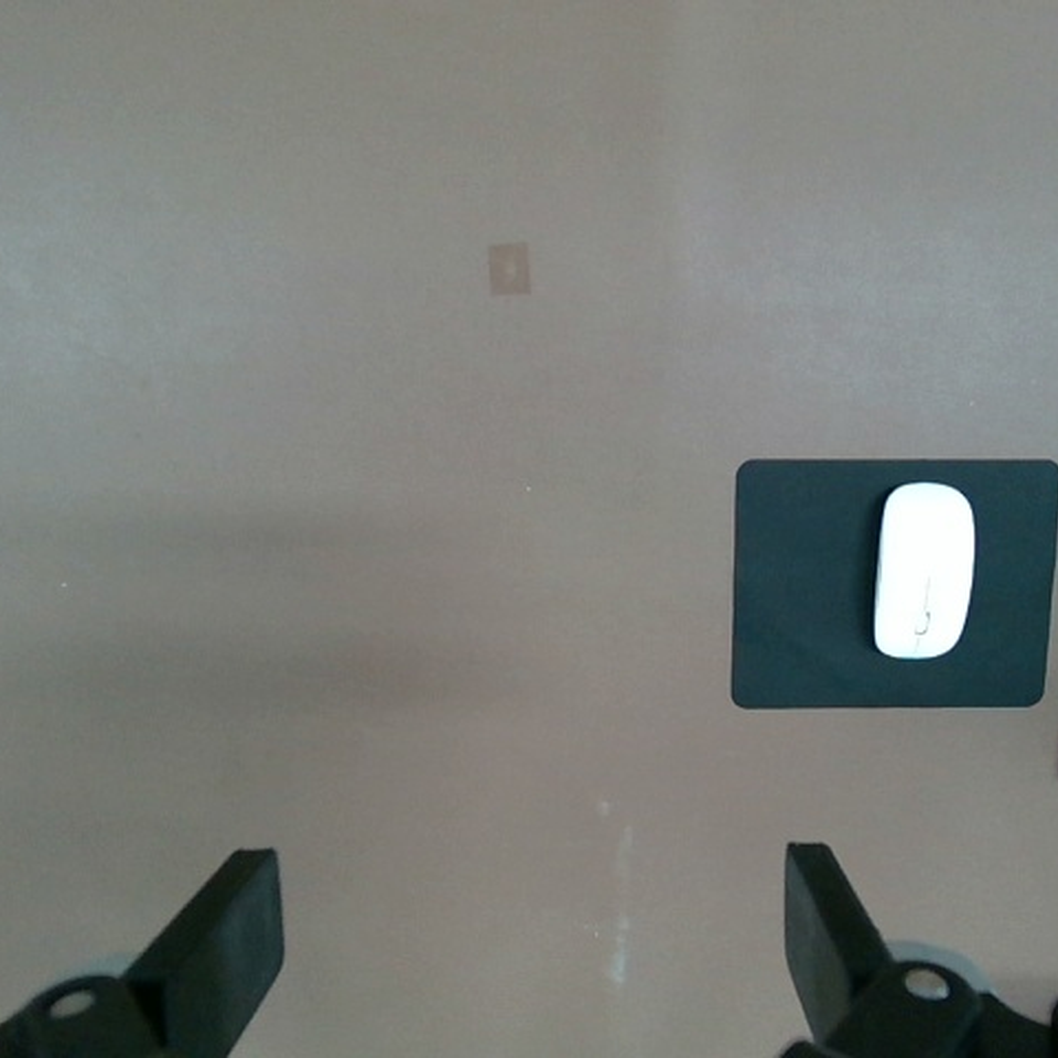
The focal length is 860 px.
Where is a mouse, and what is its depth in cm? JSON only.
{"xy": [924, 571], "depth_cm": 54.2}
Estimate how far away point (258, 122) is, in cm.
49.9
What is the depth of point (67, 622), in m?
0.544
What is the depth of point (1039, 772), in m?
0.572
